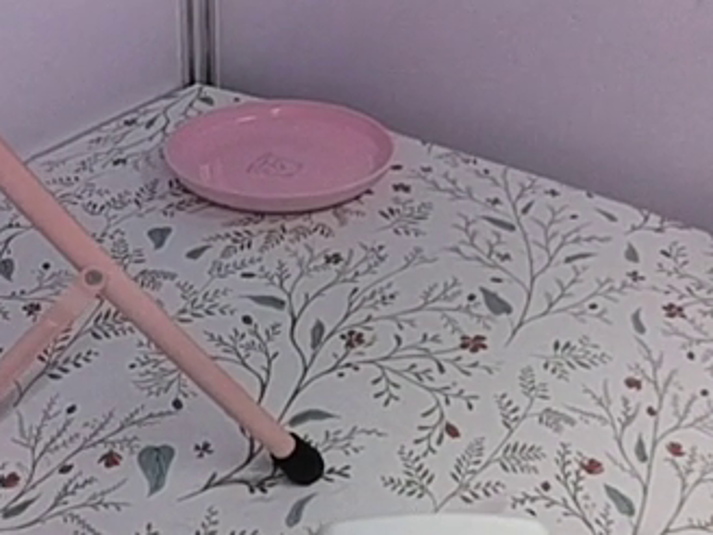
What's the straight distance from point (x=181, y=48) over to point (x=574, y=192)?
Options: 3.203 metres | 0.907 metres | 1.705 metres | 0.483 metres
0.483 metres
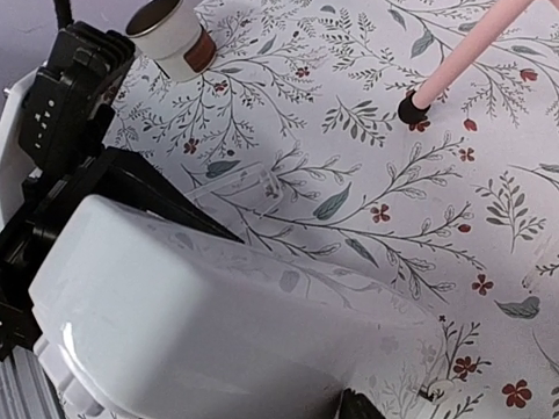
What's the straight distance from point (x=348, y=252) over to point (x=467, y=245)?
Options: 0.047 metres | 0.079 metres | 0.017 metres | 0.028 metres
0.079 metres
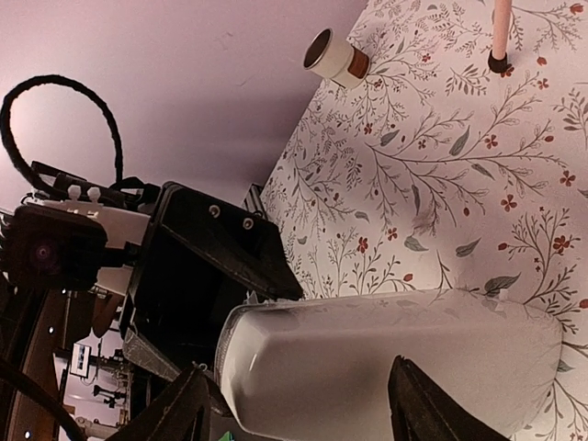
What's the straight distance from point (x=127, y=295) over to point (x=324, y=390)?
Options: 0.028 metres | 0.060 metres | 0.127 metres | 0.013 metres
0.127 metres
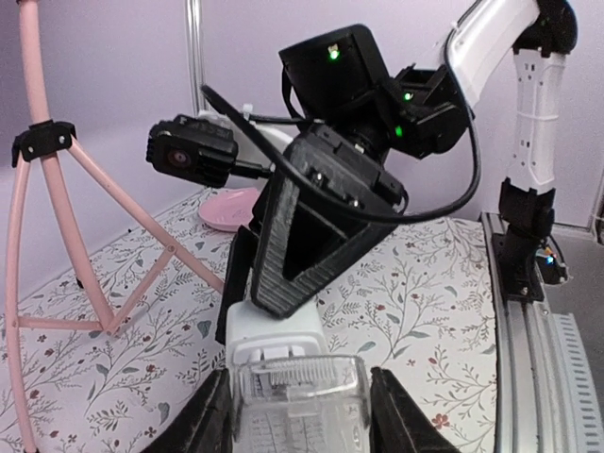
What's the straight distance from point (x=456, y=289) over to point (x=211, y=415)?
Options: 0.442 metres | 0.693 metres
0.442 metres
